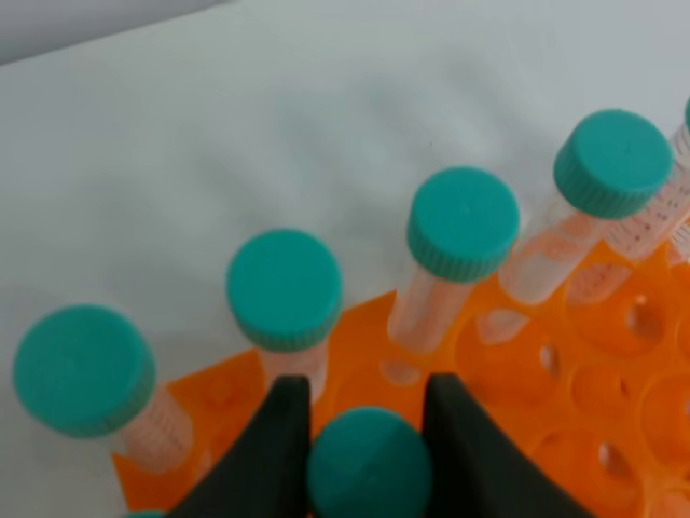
| point (197, 283) depth estimate | 27 centimeters. |
| more distant: the orange test tube rack at pixel (605, 420) or point (283, 87) | Point (283, 87). |
| shallower of point (499, 412) and point (579, 130) | Point (579, 130). |
| point (347, 418) range from camera | 11 centimeters. |
| point (579, 130)–the orange test tube rack at pixel (605, 420) distance | 8 centimeters. |
| d(point (283, 87), point (347, 418)) | 24 centimeters. |
